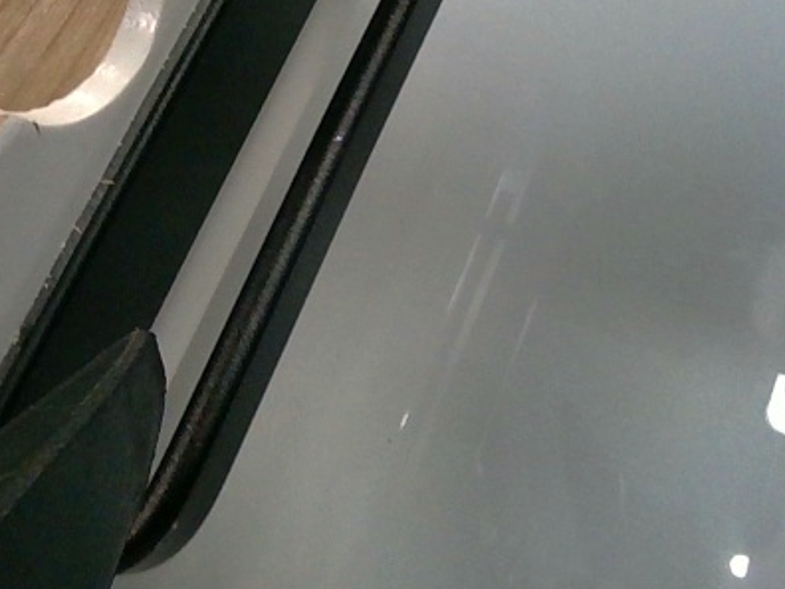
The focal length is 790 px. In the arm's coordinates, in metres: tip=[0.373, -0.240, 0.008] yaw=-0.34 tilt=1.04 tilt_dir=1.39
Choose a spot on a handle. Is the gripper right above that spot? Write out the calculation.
Handle: pixel (341, 145)
Spot straight below the gripper: (560, 523)
Error right in the image ≈ -0.022 m
Error up in the image ≈ 0.040 m
Image right, in the arm's axes = (cos(yaw), sin(yaw)) = (cos(-0.34), sin(-0.34)) = (0.943, -0.333)
Image up, in the arm's axes = (-sin(yaw), cos(yaw)) = (0.333, 0.943)
Move = error right * image right + error up * image up = -0.022 * (0.943, -0.333) + 0.040 * (0.333, 0.943) = (-0.007, 0.045) m
Goal = tip + move = (0.373, -0.240) + (-0.007, 0.045) = (0.366, -0.195) m
Length of the move = sqrt((-0.007)^2 + 0.045^2) = 0.046 m
Lined up (within 0.02 m)? 0.046 >= 0.02, so no
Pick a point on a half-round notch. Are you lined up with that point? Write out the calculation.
Half-round notch: pixel (104, 10)
Spot straight below the gripper: (560, 523)
Error right in the image ≈ -0.096 m
Error up in the image ≈ 0.105 m
Image right, in the arm's axes = (cos(yaw), sin(yaw)) = (cos(-0.34), sin(-0.34)) = (0.943, -0.333)
Image up, in the arm's axes = (-sin(yaw), cos(yaw)) = (0.333, 0.943)
Move = error right * image right + error up * image up = -0.096 * (0.943, -0.333) + 0.105 * (0.333, 0.943) = (-0.056, 0.131) m
Goal = tip + move = (0.373, -0.240) + (-0.056, 0.131) = (0.317, -0.109) m
Length of the move = sqrt((-0.056)^2 + 0.131^2) = 0.142 m
Lined up (within 0.02 m)? 0.142 >= 0.02, so no
